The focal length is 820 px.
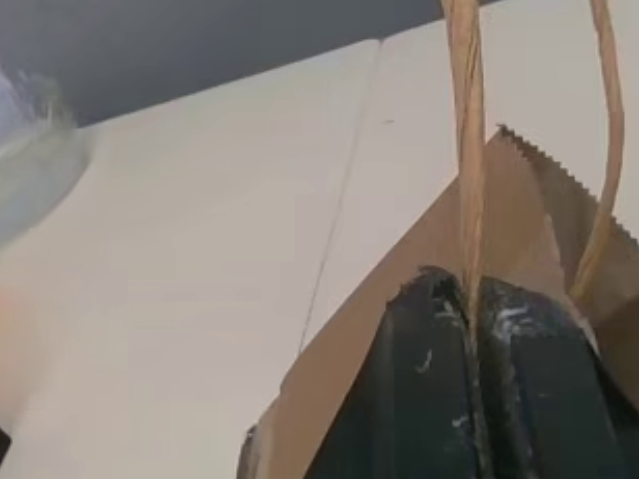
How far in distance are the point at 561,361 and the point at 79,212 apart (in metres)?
0.56

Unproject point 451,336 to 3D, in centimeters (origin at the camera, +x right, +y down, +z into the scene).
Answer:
(1.2, 0.9, 7.6)

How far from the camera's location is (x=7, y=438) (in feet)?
1.41

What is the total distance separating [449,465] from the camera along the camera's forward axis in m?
0.06

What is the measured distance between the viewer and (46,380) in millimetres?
459

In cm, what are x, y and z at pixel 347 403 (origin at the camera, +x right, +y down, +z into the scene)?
(0.3, 1.5, 7.3)

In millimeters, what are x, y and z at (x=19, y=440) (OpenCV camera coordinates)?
(-151, 103, 430)

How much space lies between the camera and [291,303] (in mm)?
412

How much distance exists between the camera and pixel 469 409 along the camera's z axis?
69 millimetres

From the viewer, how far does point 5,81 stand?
0.78 metres

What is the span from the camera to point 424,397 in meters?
0.07

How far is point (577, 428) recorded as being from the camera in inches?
2.51

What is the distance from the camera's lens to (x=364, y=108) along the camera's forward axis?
0.53 meters
